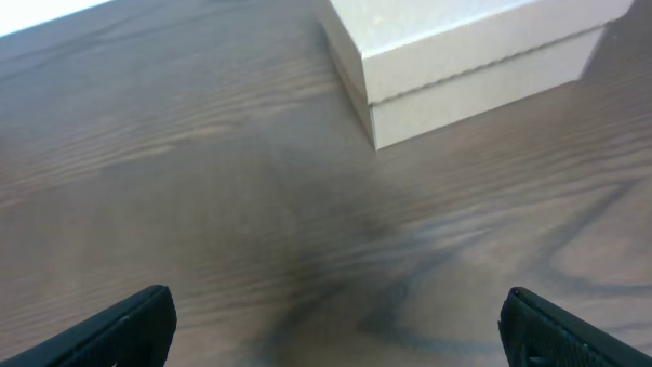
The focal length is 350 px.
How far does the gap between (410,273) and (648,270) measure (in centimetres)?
14.6

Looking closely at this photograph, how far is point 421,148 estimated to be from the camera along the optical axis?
29.1 cm

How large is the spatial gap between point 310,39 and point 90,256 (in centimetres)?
30.4

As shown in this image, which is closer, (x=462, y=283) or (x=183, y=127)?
(x=462, y=283)

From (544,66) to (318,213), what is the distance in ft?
0.69

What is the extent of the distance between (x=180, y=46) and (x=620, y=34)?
1.550ft

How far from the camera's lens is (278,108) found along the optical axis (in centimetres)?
34.7

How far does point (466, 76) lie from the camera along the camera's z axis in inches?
10.06

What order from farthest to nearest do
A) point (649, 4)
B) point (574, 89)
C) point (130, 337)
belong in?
point (649, 4)
point (574, 89)
point (130, 337)

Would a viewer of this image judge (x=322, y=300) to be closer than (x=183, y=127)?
Yes

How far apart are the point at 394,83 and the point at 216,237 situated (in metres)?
0.18

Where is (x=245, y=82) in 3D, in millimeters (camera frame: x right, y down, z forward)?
(-85, -108, 377)

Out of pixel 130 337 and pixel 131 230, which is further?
pixel 131 230

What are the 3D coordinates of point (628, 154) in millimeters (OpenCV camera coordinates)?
(226, -22, 254)

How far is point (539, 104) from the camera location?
29.1 centimetres

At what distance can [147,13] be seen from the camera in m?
0.50

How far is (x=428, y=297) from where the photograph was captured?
23.0 centimetres

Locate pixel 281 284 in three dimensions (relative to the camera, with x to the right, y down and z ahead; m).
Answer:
(-0.032, 0.072, 0.255)

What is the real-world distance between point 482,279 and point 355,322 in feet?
0.29

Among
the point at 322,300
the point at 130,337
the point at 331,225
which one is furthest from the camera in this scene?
the point at 331,225

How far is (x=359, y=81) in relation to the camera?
0.24 m

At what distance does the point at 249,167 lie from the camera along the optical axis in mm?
316

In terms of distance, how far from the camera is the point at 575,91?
0.29 m
